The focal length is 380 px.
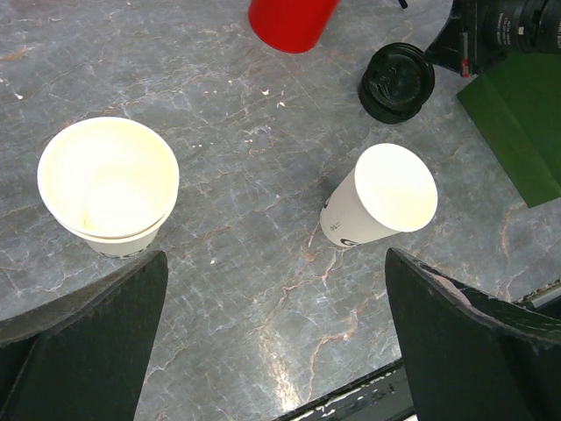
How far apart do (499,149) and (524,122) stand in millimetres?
55

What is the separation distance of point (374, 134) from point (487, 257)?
0.732 ft

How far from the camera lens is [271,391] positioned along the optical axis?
1.179ft

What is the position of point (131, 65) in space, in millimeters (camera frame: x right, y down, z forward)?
(-171, -166, 431)

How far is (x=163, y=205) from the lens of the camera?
275 millimetres

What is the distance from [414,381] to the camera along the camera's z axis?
0.388 ft

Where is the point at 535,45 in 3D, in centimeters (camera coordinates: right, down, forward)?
(24.5, -15.9, 36.1)

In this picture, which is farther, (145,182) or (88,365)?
(145,182)

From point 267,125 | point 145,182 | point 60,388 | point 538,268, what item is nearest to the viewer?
point 60,388

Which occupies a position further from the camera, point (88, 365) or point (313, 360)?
point (313, 360)

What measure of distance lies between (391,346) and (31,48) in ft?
1.651

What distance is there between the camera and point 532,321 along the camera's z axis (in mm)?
79

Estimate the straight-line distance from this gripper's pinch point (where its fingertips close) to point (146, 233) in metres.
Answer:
0.141

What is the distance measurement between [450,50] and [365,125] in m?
0.133

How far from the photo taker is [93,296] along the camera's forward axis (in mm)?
97

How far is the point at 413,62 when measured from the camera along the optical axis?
49.1 centimetres

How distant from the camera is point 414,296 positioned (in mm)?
117

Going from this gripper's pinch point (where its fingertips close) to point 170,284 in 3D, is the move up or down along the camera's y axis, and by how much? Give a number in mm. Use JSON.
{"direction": "down", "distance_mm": 52}

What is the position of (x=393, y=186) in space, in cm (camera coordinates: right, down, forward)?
(11.0, -2.3, 36.9)

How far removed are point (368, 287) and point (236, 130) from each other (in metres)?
0.237

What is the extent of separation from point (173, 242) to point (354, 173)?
18.9 cm

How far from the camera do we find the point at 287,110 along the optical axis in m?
0.480

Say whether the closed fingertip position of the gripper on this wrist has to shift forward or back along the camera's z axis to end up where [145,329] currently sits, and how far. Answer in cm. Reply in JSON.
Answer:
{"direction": "back", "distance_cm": 2.5}

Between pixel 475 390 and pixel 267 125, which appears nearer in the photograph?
pixel 475 390

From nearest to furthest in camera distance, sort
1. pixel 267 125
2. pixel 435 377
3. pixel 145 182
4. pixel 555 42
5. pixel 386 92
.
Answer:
1. pixel 435 377
2. pixel 145 182
3. pixel 555 42
4. pixel 267 125
5. pixel 386 92

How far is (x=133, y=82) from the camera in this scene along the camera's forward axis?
0.425 meters

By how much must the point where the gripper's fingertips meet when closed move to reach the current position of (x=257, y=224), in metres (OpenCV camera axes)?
(-0.023, -0.003, 0.264)
